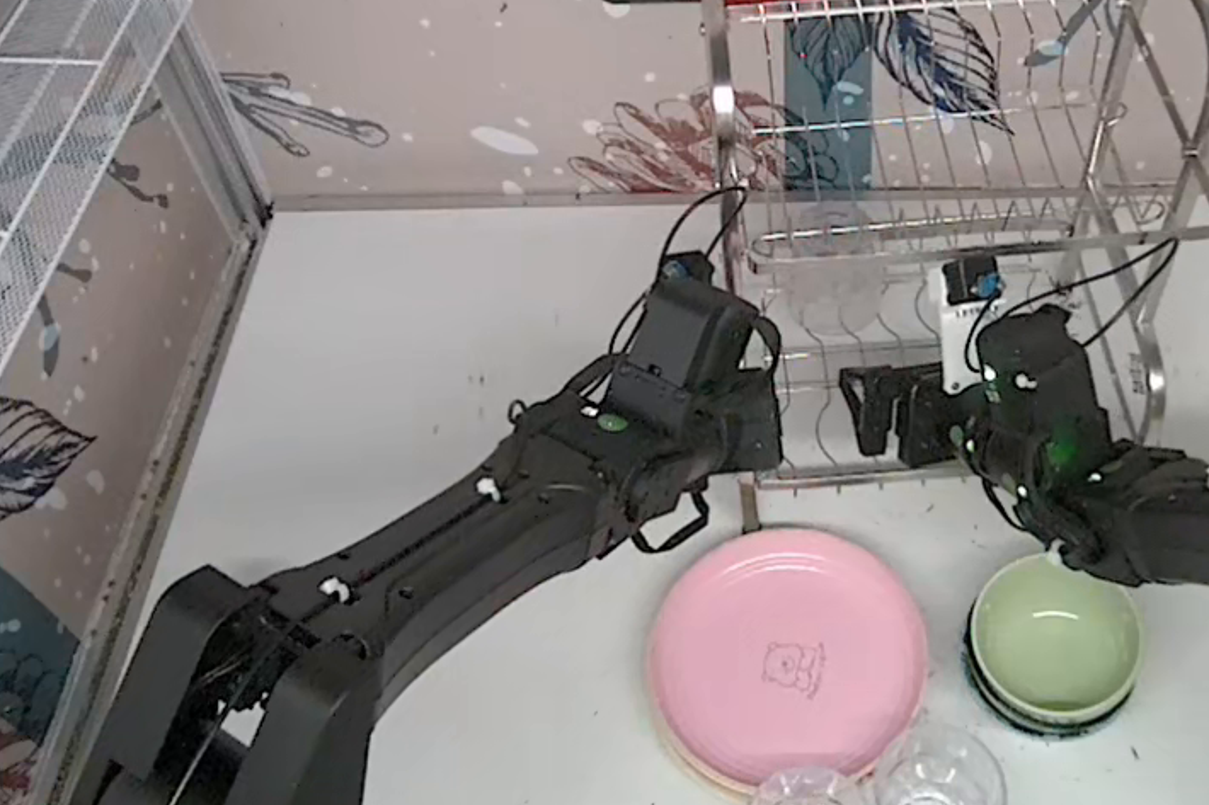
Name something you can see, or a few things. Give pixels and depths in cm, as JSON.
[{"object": "pink plate", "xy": [780, 649], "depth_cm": 90.8}]
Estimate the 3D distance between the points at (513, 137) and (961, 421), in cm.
59.9
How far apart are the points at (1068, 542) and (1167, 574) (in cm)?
6.2
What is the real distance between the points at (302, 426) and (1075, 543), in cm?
68.3
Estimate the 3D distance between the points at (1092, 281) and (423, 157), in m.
0.729
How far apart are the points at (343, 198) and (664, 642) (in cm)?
62.3
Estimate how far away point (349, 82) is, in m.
1.180
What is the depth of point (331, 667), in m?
0.460
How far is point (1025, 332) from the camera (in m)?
0.770
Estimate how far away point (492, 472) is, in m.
0.596
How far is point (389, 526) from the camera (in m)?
0.547
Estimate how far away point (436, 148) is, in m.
1.239
